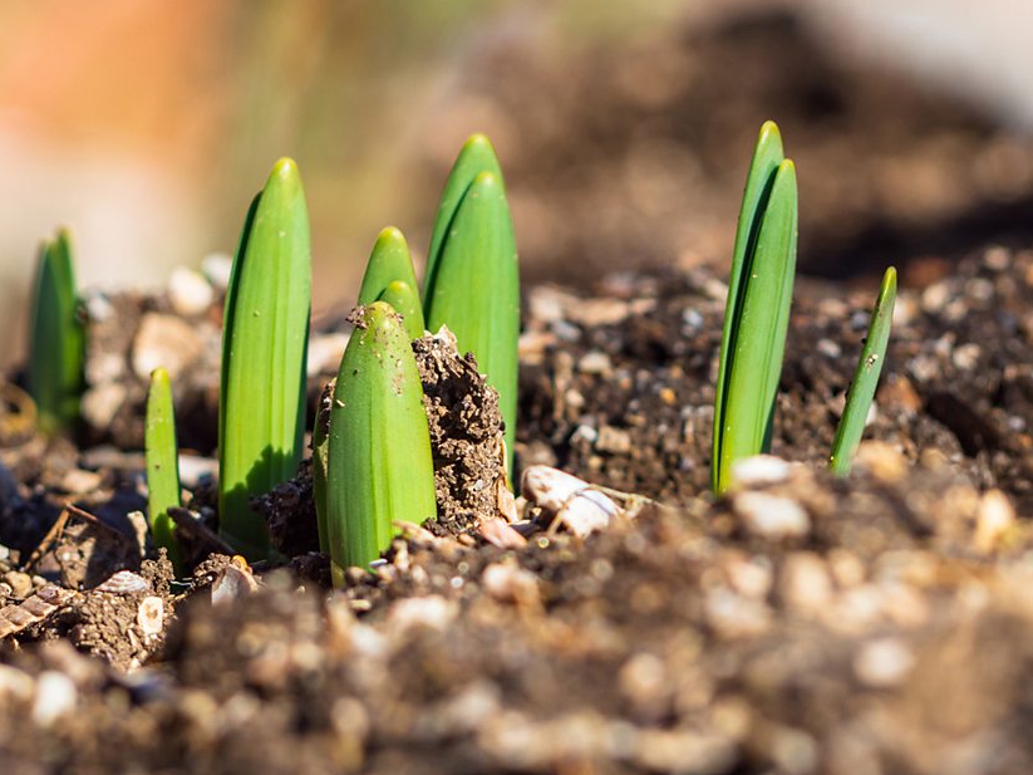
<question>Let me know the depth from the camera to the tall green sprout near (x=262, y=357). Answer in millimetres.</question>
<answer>approximately 343 mm</answer>
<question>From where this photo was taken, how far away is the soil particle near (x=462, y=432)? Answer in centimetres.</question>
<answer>approximately 33.0 cm</answer>
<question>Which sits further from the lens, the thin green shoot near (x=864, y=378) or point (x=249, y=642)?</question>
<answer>the thin green shoot near (x=864, y=378)</answer>
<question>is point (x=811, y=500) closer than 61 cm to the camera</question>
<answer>yes</answer>
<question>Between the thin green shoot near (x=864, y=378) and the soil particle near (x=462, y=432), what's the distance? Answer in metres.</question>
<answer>approximately 0.060 m</answer>
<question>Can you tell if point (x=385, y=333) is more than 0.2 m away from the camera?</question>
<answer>yes</answer>
